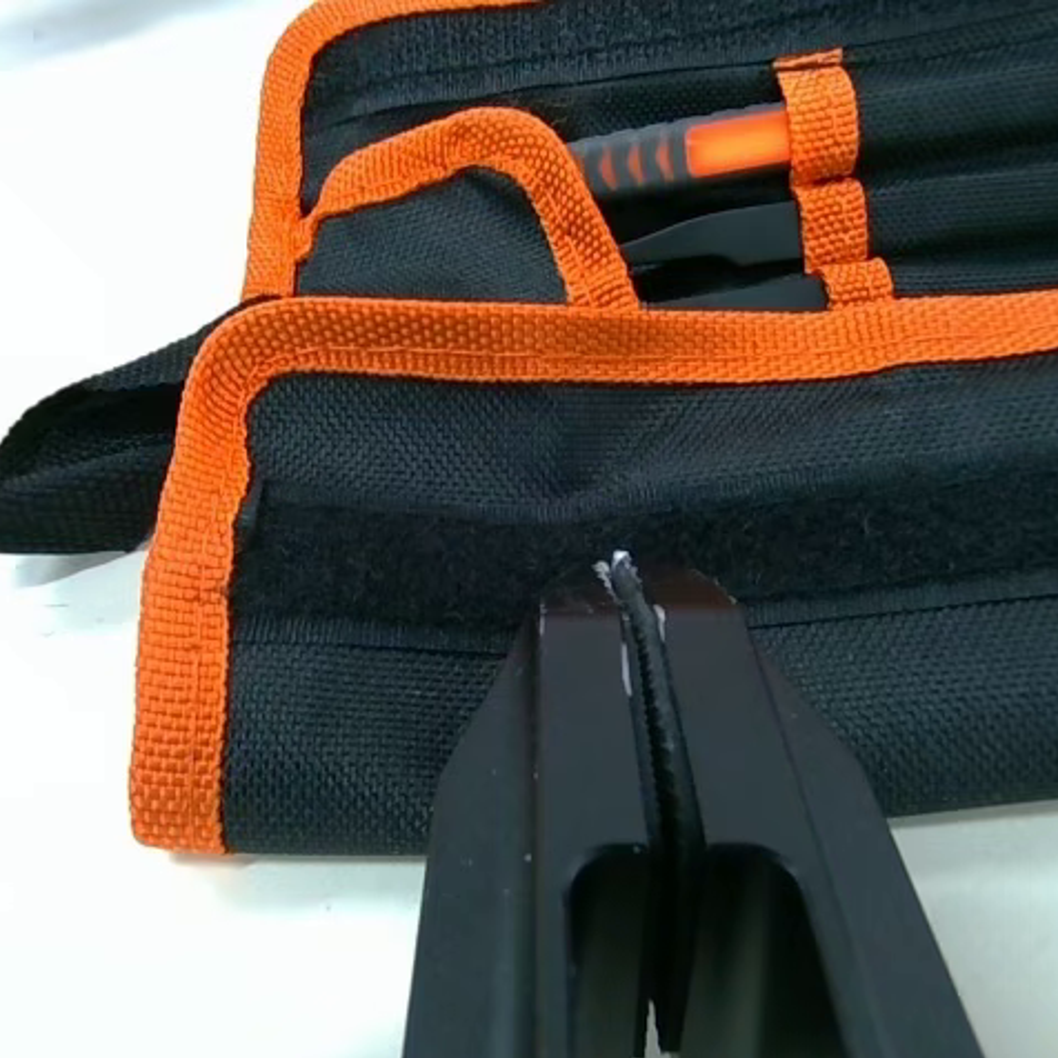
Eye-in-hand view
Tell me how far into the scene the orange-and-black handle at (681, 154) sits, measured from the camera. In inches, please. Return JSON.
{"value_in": 5.1}
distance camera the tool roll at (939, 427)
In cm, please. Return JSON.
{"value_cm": 10.8}
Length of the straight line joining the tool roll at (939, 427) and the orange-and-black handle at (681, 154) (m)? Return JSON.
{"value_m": 0.057}
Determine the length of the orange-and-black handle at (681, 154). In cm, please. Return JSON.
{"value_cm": 3.1}
